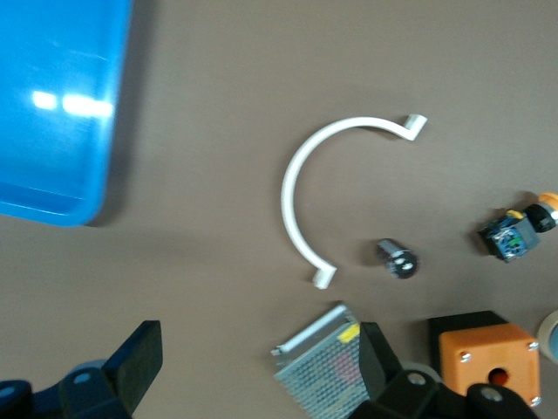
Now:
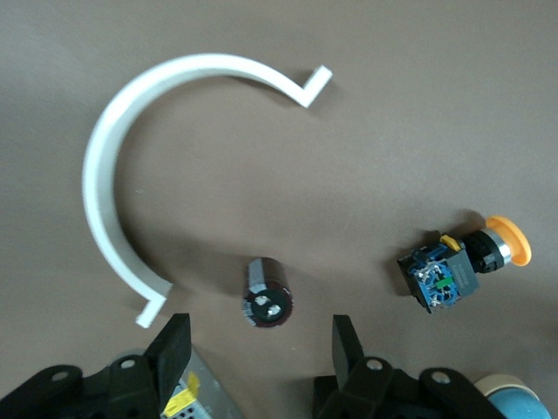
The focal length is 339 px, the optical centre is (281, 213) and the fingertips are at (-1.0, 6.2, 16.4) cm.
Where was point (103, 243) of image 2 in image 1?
[294, 236]
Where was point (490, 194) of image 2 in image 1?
[539, 178]
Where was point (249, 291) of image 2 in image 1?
[391, 256]
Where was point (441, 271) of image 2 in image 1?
[511, 233]
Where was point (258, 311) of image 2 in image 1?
[398, 268]
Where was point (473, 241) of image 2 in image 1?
[531, 211]
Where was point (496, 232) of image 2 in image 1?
[547, 204]
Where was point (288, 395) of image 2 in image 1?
[410, 333]
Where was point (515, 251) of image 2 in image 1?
out of view
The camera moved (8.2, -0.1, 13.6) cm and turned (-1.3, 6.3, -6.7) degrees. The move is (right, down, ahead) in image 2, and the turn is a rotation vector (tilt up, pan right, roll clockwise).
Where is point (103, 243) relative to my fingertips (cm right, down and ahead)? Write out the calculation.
In image 1: (294, 236)
Lens distortion: small
With the camera's turn undone = (294, 236) rotated by (1.3, -6.3, 6.7) degrees = (254, 228)
Shift in x = 254 − 103 = 151 px
Pixels from centre = 254 − 281 = -27 px
Depth = (focal length × move right − pixels from centre × move ahead) ÷ shift = (339 × 8.2 − (-27) × 13.6) ÷ 151 = (2779.8 − (-367.2)) ÷ 151 = 3147 ÷ 151 = 20.8 cm
Right of the camera = (x − centre x) × depth ÷ focal length = (103 − 281) × 20.8 ÷ 339 = -10.9 cm
Down from the camera = (y − centre y) × depth ÷ focal length = (243 − 213) × 20.8 ÷ 339 = 1.8 cm
Offset = (right, down, depth) − fingertips = (-10.9, 1.8, 20.8) − (-1.0, 6.2, 16.4) = (-9.9, -4.4, 4.4) cm
Would closing now pinch that exact spot? no
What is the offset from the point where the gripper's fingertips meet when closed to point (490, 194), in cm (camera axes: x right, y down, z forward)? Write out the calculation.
In image 1: (539, 178)
Lens distortion: small
With the camera's turn undone = (539, 178) rotated by (1.3, -6.3, 6.7) degrees = (487, 199)
Shift in y = 199 − 194 = 5 px, too small to triangulate
Depth ≈ 24.8 cm
Right of the camera = (x − centre x) × depth ÷ focal length = (490 − 281) × 24.8 ÷ 339 = 15.3 cm
Down from the camera = (y − centre y) × depth ÷ focal length = (194 − 213) × 24.8 ÷ 339 = -1.4 cm
Offset = (right, down, depth) − fingertips = (15.3, -1.4, 24.8) − (-1.0, 6.2, 16.4) = (16.3, -7.6, 8.4) cm
Would closing now pinch that exact spot? no
